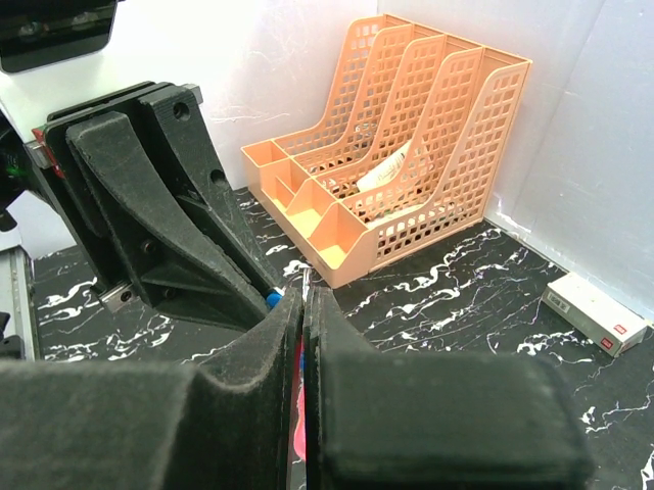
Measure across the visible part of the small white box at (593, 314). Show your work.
True span ≈ 6.1 cm
Endpoints: (582, 332), (606, 295)
Span in the image = √((606 - 582)² + (332 - 295)²) = 44 px
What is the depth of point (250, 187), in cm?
77.8
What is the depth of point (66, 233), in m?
0.676
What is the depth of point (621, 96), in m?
0.510
